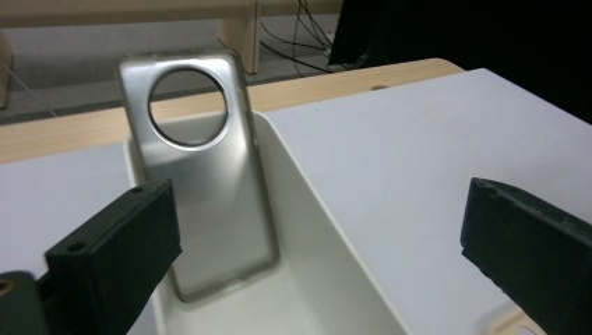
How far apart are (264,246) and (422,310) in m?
0.132

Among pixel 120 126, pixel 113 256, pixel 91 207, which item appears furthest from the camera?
pixel 120 126

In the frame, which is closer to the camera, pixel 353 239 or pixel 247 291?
pixel 247 291

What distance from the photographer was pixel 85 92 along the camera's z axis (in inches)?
58.19

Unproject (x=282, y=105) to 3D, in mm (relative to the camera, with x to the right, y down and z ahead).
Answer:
(-19, -92, 448)

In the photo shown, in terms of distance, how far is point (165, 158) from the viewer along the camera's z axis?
198 mm

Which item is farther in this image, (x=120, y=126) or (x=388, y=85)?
(x=388, y=85)

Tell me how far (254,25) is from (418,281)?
5.370 feet

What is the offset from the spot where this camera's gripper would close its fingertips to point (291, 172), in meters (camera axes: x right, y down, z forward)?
(-0.012, -0.005, 0.084)

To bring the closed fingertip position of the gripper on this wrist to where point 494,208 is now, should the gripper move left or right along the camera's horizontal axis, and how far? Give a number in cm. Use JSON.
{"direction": "right", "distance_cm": 4.4}

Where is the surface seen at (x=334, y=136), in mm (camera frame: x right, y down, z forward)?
(48, -39, 377)

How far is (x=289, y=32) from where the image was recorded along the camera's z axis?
2250 millimetres

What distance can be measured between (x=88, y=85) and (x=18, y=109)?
1.002 ft

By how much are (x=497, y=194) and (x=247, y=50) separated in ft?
5.987

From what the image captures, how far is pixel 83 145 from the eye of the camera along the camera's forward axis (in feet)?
1.119

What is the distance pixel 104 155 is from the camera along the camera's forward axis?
1.002 ft

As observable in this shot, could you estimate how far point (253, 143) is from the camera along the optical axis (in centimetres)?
22.5

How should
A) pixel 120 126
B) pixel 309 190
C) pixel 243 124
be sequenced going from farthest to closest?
pixel 120 126 > pixel 243 124 > pixel 309 190

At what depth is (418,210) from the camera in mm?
308

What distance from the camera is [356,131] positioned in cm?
38.9

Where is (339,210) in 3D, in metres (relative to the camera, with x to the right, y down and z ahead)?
(0.043, 0.041, 0.294)

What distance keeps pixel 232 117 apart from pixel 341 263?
0.124 meters

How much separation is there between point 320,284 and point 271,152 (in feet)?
0.311

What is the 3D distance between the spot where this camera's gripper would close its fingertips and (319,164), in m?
0.224

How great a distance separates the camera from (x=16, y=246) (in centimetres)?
22.7

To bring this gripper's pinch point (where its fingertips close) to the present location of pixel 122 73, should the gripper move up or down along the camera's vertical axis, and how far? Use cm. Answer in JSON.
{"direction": "up", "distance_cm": 6.4}

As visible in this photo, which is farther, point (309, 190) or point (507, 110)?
point (507, 110)
